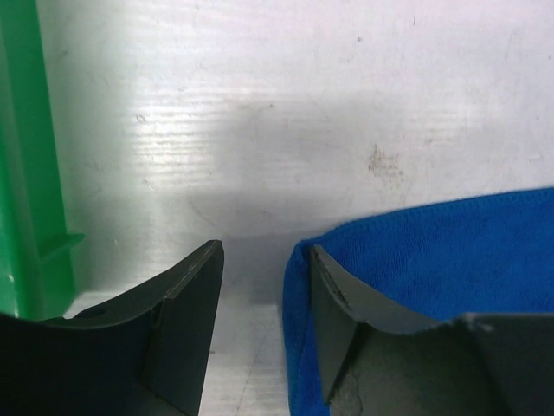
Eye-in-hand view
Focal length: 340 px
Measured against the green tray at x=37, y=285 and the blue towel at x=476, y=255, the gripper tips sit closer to the green tray.
